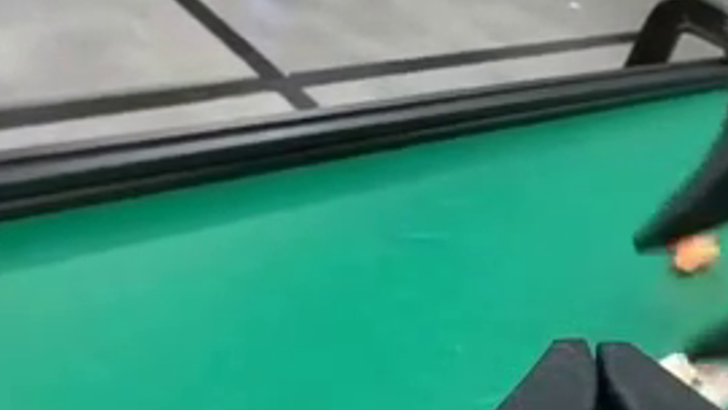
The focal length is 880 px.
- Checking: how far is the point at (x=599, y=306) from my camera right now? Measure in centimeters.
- About 37 centimeters.
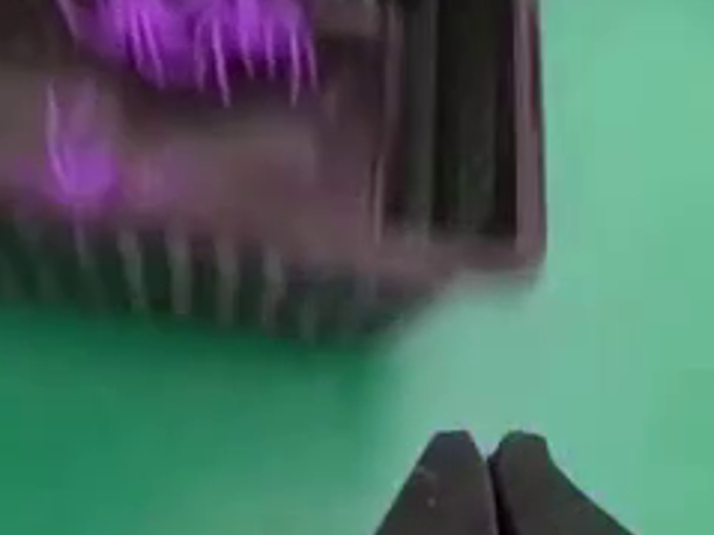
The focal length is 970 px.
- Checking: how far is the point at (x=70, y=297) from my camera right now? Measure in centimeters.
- About 17 centimeters.
